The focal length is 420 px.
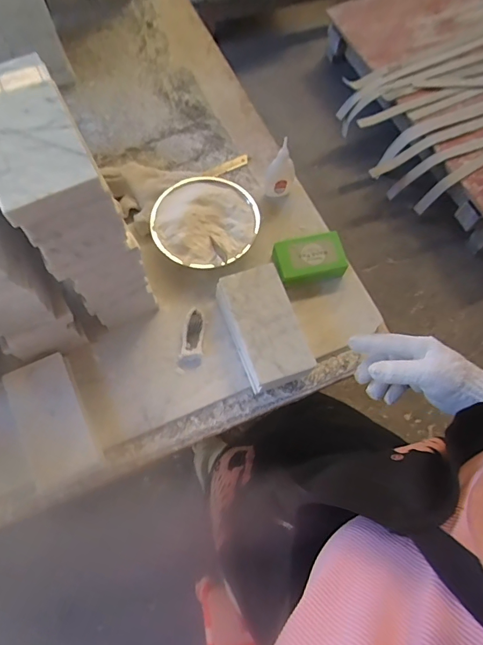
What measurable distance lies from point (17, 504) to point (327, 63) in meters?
2.160

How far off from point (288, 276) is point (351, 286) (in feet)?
0.313

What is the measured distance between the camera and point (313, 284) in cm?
59.3

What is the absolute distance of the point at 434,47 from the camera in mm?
1847

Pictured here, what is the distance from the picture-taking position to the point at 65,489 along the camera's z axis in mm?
499

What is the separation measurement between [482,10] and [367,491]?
2307 mm

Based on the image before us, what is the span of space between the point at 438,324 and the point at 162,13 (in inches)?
47.62

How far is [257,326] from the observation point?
526 millimetres

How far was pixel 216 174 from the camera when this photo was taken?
0.688m

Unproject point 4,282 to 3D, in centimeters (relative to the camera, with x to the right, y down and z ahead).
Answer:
(-22.0, -3.6, 38.3)

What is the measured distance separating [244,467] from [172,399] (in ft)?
0.641

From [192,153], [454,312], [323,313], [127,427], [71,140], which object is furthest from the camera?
[454,312]

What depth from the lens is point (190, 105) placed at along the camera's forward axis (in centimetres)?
76.0

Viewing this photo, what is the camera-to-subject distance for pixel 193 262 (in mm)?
577

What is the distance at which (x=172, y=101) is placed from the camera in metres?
0.767

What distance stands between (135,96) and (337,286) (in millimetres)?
510

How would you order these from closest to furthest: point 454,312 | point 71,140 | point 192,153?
point 71,140, point 192,153, point 454,312

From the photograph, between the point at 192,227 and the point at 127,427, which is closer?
the point at 127,427

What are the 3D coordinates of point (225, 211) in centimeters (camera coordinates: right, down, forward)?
(-2.4, -15.7, 61.3)

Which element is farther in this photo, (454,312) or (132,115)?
(454,312)

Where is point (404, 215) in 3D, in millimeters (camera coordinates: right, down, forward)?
(597, -388, 1596)

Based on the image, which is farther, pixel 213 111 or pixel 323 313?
pixel 213 111

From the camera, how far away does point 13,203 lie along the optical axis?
1.037 ft
